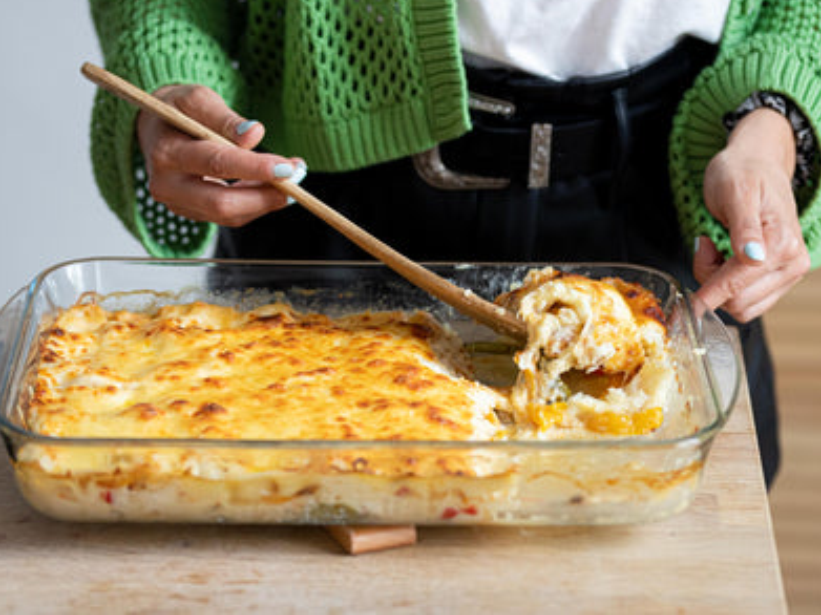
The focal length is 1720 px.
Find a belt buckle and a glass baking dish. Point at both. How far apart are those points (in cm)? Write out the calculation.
Belt buckle: at (477, 181), depth ~ 104.6 cm
Glass baking dish: at (355, 467), depth ~ 81.4 cm
Difference across the image ~ 16.3 cm
Depth difference = 104.6 - 81.4 = 23.2 cm
Total distance = sqrt(difference across the image**2 + depth difference**2) = sqrt(16.3**2 + 23.2**2) = 28.4 cm
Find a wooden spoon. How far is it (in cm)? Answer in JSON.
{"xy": [326, 215], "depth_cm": 94.2}
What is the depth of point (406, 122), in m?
1.011
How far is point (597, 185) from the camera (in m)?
1.060
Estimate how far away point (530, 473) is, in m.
0.823
